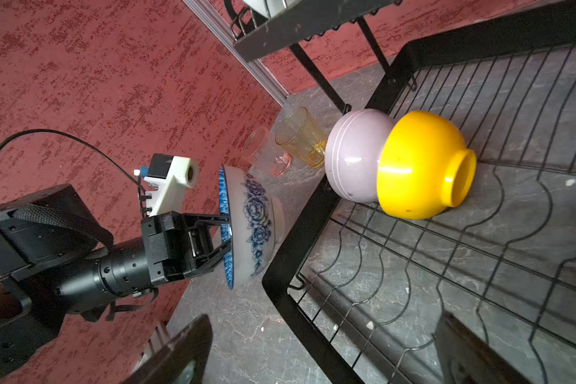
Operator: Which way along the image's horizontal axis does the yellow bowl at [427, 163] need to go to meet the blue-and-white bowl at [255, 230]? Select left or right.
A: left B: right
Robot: A
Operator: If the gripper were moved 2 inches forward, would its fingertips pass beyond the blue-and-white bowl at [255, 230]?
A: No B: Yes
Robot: A
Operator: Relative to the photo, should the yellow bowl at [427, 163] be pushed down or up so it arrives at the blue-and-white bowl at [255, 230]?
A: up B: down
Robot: B
